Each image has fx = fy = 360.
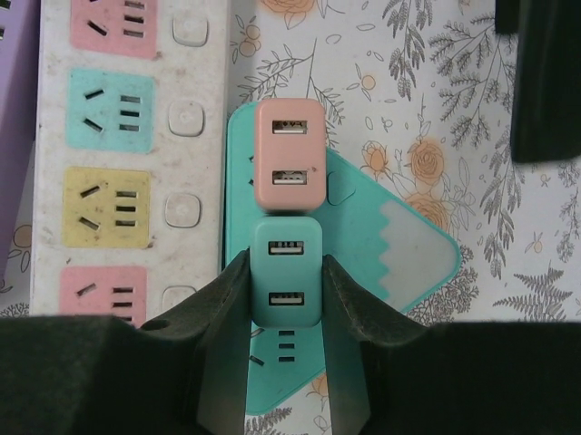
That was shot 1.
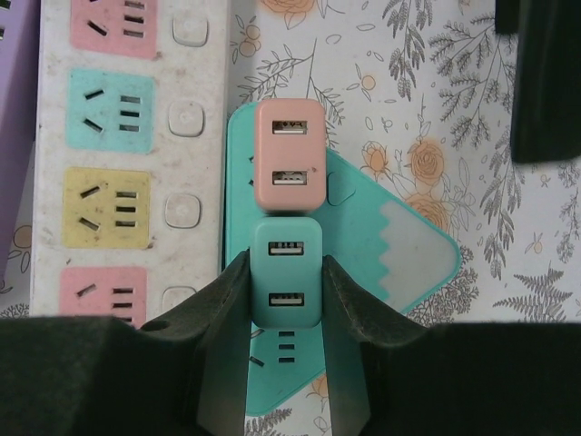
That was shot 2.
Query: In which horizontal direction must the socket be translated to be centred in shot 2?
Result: Right.
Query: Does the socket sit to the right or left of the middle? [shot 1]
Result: Left.
